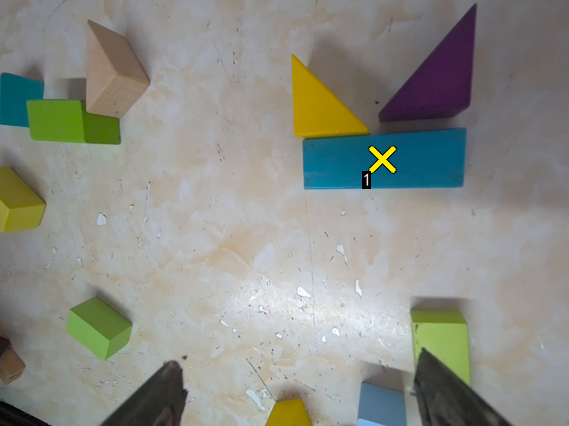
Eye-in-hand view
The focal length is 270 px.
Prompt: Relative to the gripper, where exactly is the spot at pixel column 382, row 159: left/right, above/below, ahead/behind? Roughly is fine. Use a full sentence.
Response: In the end effector's own frame, reaching the spot at pixel column 382, row 159 takes a move of 5cm right, 5cm up and 9cm forward.

